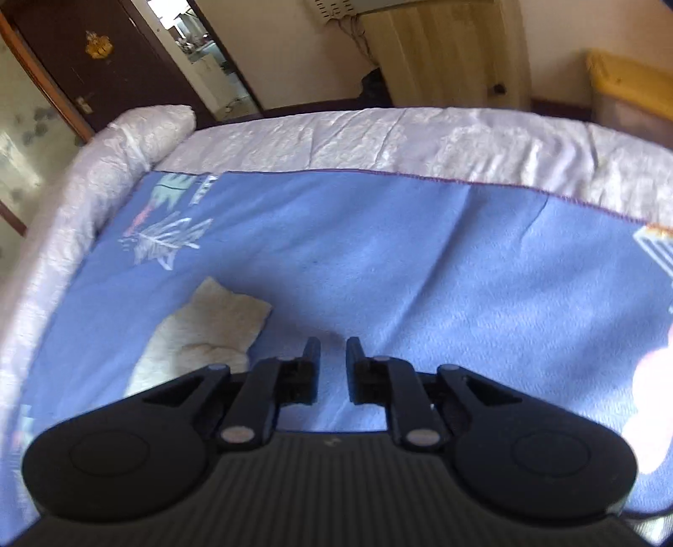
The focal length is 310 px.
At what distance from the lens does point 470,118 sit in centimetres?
28.8

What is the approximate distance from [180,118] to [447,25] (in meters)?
0.704

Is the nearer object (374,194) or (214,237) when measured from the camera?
(374,194)

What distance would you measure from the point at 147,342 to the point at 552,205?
0.393 metres

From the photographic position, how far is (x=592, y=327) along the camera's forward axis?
0.134m

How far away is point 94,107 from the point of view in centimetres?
142.1

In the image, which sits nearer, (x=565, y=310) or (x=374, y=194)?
(x=565, y=310)

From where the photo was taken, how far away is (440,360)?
0.557 ft

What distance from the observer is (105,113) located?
1.501m

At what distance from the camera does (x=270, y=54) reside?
1334mm

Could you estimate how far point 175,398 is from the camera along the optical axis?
0.239ft

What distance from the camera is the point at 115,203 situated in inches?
24.05

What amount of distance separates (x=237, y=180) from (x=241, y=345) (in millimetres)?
249

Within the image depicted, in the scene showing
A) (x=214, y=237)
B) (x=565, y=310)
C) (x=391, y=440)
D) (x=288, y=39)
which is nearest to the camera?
(x=391, y=440)

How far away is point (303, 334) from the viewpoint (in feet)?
0.715

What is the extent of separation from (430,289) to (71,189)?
0.769 m

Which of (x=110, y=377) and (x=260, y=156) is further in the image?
(x=260, y=156)

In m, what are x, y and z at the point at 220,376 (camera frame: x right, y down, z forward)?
(-0.031, 0.030, 0.083)

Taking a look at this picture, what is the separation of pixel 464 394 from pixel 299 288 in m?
0.184

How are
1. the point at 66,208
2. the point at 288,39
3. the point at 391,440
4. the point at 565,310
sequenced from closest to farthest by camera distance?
the point at 391,440 < the point at 565,310 < the point at 66,208 < the point at 288,39

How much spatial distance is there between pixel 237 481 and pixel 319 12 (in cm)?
143.5

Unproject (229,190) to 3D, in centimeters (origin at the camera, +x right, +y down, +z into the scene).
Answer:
(-13.2, -10.7, 38.8)

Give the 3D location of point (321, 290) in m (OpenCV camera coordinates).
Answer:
(-0.006, 0.014, 0.235)
